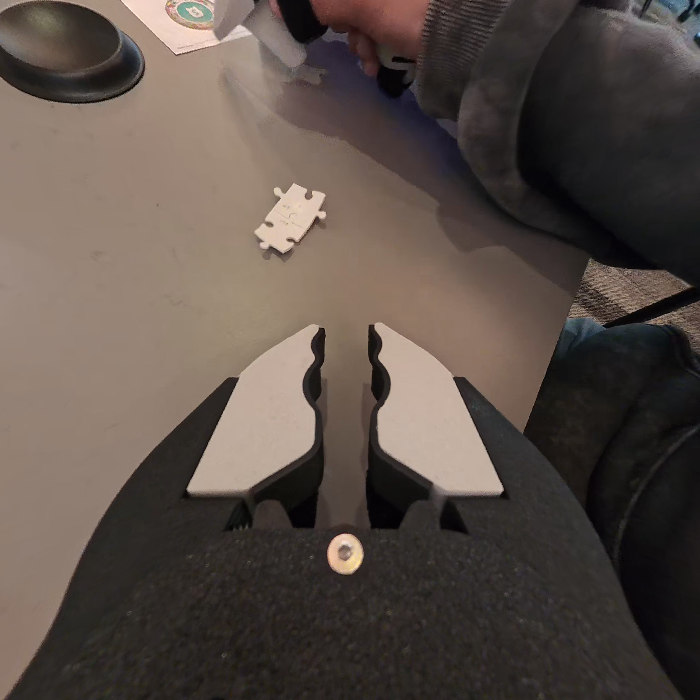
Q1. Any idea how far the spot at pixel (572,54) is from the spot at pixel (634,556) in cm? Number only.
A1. 32.2

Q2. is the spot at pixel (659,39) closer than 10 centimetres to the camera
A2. no

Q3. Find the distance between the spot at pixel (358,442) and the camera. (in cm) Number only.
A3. 16.8

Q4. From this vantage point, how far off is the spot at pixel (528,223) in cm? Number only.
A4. 24.6

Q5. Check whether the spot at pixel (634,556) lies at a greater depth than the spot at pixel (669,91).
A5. yes

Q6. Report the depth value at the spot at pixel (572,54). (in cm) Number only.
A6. 17.1

